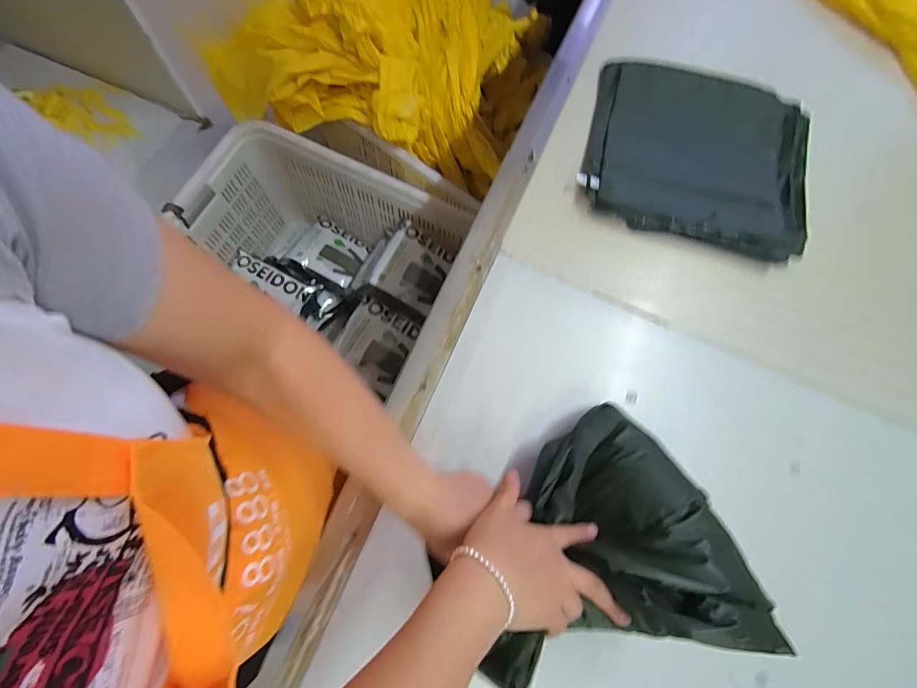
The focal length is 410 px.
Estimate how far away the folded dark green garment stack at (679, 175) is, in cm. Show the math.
Endpoints: (585, 146), (806, 199)
Actual size ≈ 34.8 cm
Size in pixels = sqrt((806 - 585)^2 + (199 - 146)^2) = 227 px
Depth = focal length * actual size / size in pixels = 410 * 34.8 / 227 = 62.9 cm
